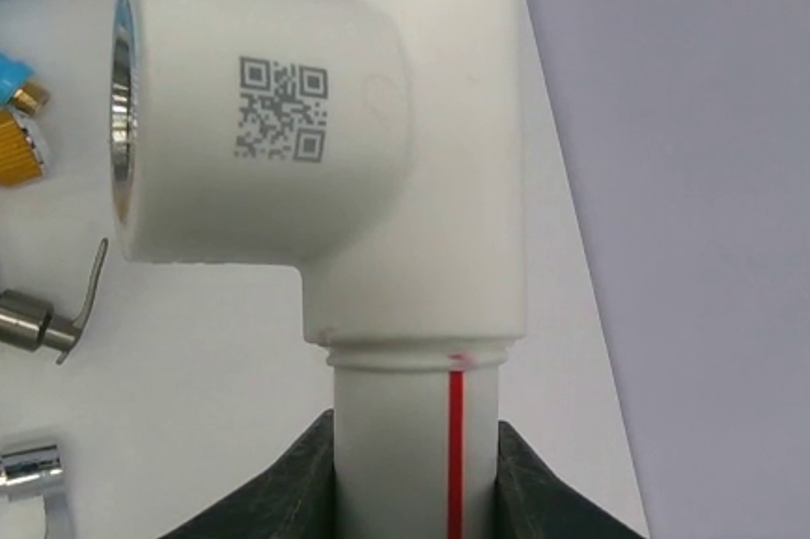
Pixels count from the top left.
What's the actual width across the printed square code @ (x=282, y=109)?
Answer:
0.4 in
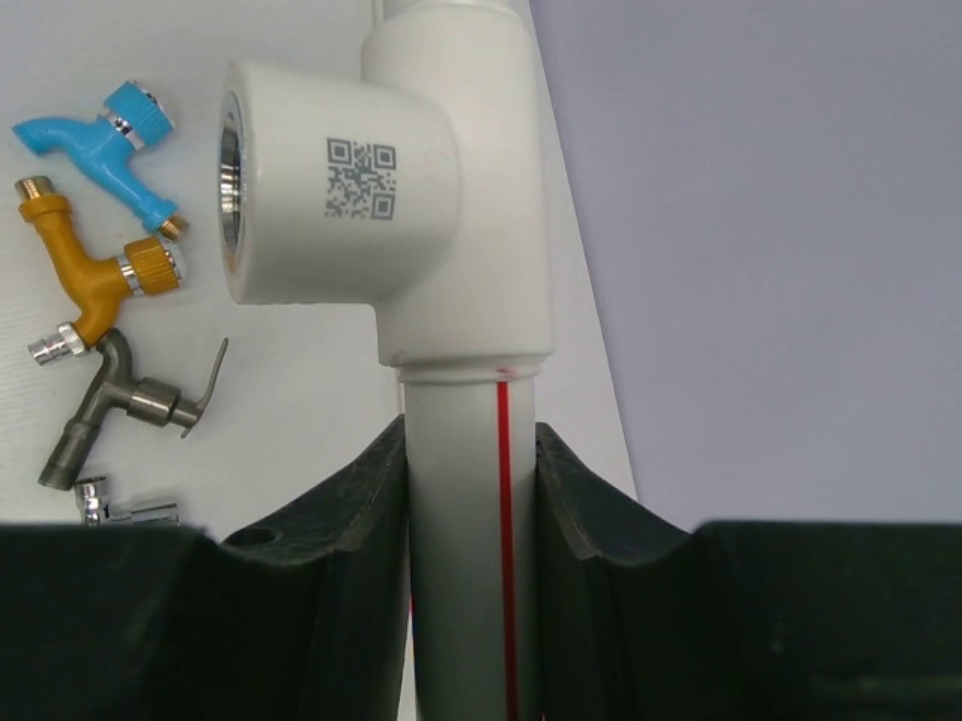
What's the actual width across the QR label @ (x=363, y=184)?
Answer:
0.4 in
